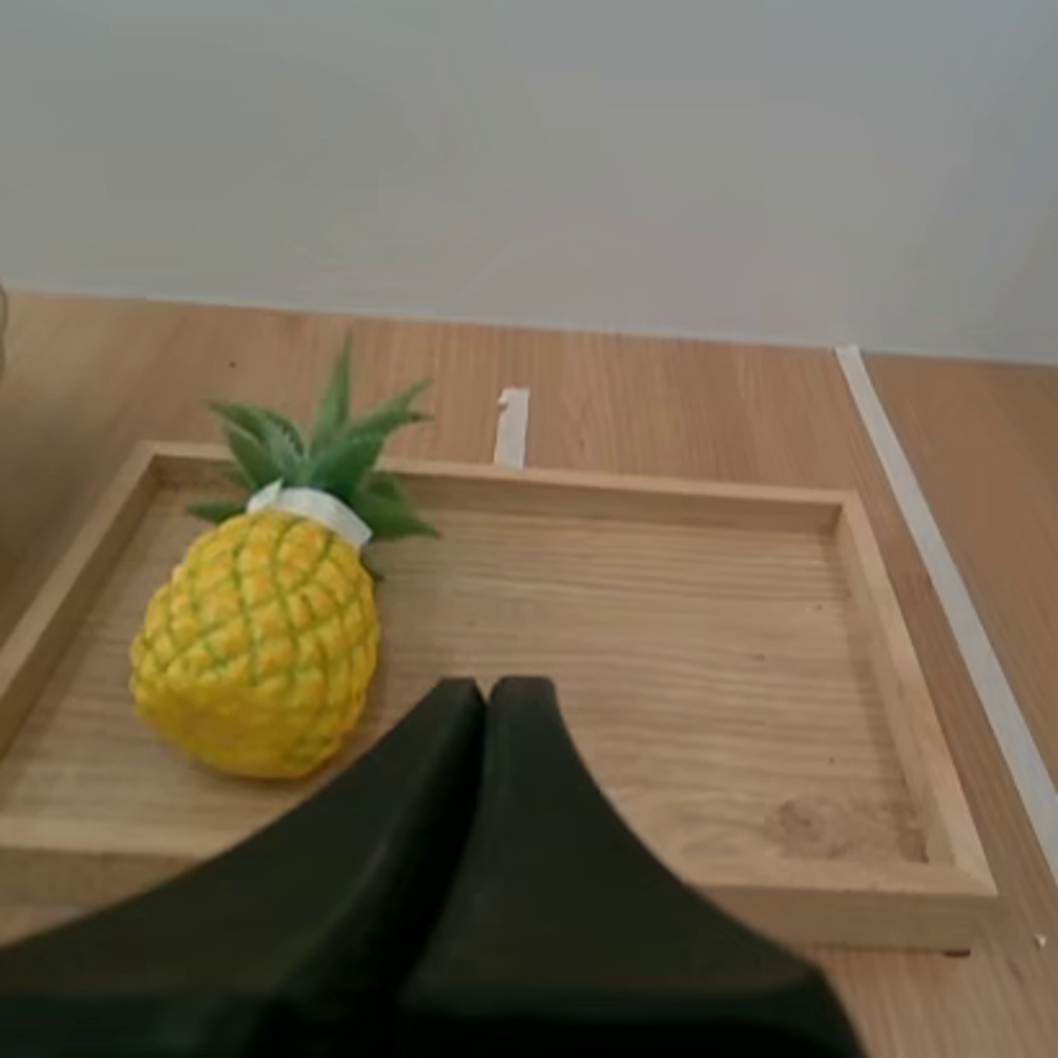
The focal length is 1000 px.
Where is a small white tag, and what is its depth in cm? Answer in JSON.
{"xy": [305, 503], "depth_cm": 27.9}
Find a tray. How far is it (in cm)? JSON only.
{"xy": [716, 631], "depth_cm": 32.5}
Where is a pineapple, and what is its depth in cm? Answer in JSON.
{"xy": [253, 652], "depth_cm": 23.2}
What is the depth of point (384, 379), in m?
0.445
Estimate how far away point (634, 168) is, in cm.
45.1
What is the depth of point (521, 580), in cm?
33.5
